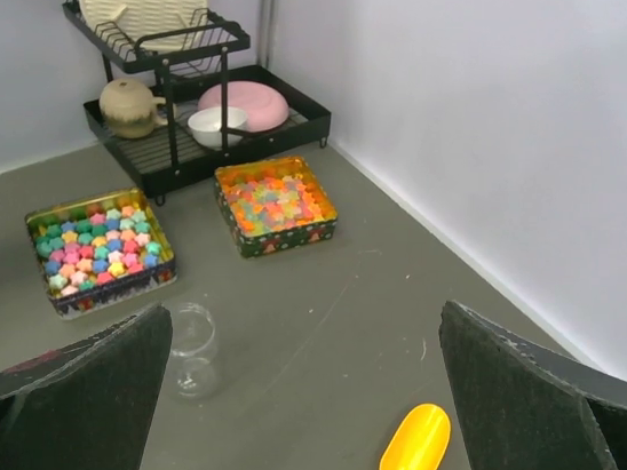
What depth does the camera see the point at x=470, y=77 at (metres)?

Approx. 0.707 m

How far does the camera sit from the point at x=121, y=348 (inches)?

Approx. 4.4 in

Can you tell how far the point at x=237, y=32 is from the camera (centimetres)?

Approx. 71.0 cm

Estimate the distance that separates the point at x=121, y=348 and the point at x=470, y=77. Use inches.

Approx. 28.4 in

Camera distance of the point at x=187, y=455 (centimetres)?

Approx. 52.1 cm

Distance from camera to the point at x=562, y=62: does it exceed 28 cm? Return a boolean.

True

